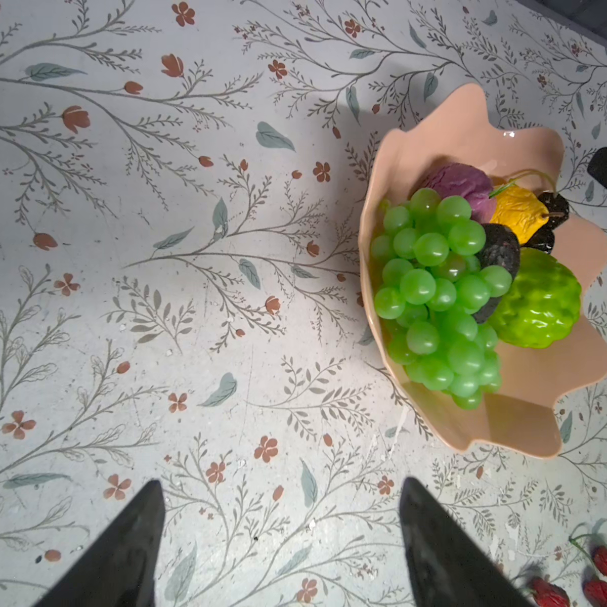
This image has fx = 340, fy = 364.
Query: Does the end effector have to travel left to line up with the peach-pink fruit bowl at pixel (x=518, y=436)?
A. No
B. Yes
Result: A. No
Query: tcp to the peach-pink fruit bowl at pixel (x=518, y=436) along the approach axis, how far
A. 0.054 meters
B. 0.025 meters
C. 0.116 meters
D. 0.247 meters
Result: C. 0.116 meters
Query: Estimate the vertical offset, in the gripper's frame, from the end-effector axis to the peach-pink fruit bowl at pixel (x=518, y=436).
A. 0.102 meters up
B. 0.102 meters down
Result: B. 0.102 meters down
